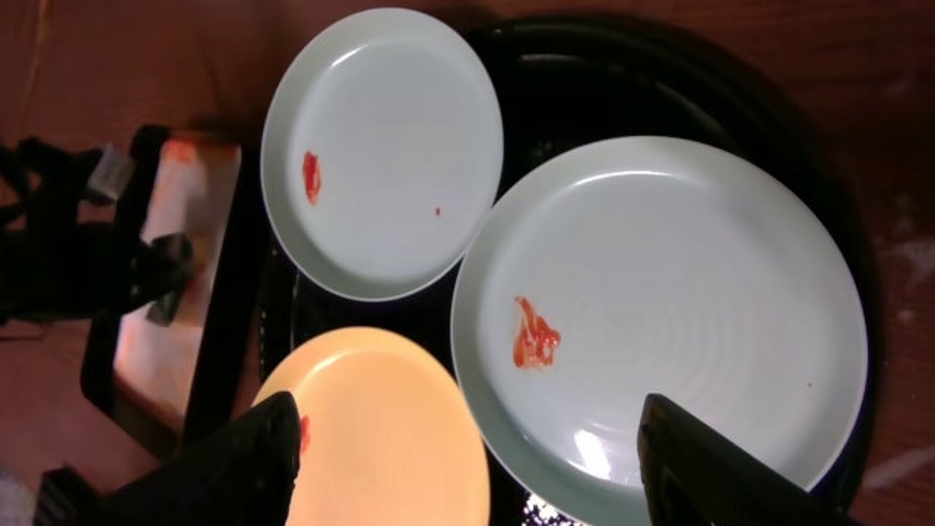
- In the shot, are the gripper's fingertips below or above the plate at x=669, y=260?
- below
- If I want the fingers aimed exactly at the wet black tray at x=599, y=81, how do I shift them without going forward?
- 7.3 centimetres right; 5.3 centimetres up
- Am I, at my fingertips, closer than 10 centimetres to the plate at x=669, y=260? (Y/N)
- N
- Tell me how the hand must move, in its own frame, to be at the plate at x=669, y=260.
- 9.9 centimetres right; 2.4 centimetres down; 13.7 centimetres forward
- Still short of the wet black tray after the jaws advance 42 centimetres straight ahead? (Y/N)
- N
